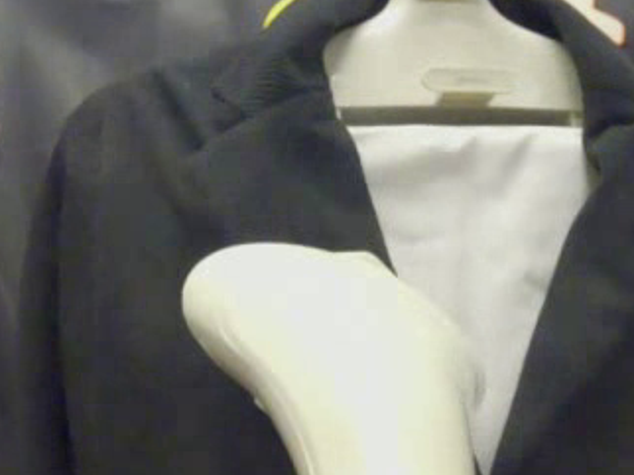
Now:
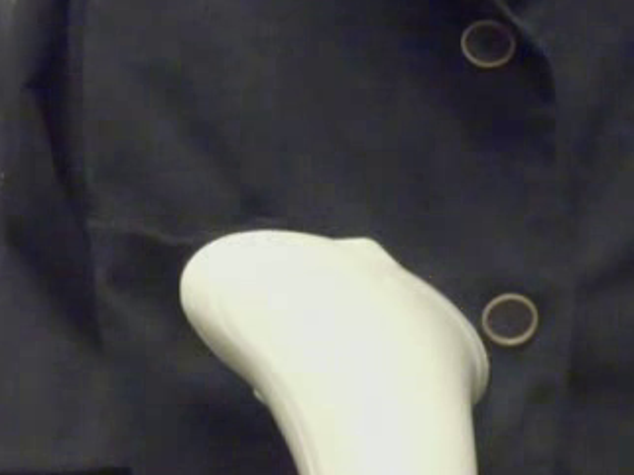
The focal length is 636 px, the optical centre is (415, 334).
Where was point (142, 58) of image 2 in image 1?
out of view
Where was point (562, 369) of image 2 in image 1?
out of view
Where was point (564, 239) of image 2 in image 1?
out of view
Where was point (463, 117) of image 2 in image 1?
out of view
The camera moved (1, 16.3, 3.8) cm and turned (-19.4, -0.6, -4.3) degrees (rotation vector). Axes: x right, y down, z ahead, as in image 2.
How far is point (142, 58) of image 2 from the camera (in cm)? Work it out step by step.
In image 1: out of view, so can't triangulate
Depth ~ 21.4 cm
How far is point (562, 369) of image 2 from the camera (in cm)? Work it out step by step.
In image 1: out of view, so can't triangulate
Depth ~ 25.6 cm
